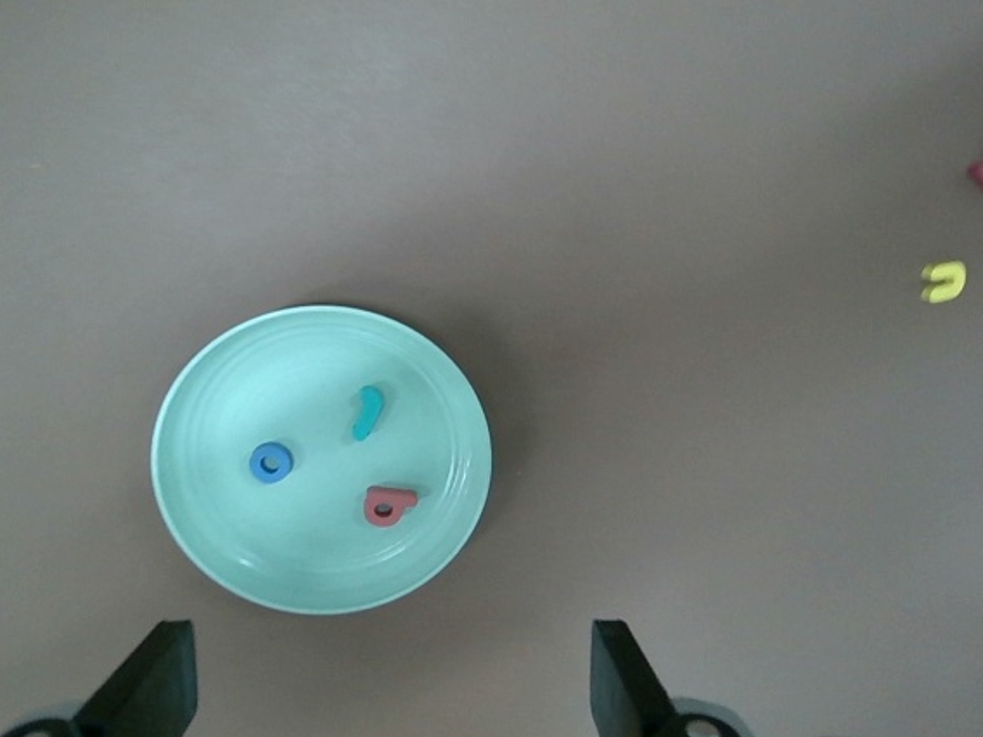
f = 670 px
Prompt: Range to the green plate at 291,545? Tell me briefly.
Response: Roughly 16.7 in from the viewpoint.

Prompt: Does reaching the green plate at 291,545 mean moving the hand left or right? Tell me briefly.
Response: Pretty sure it's left.

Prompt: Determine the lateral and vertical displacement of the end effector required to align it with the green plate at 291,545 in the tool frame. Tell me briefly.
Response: Shift 3.3 in to the left and 2.5 in down.

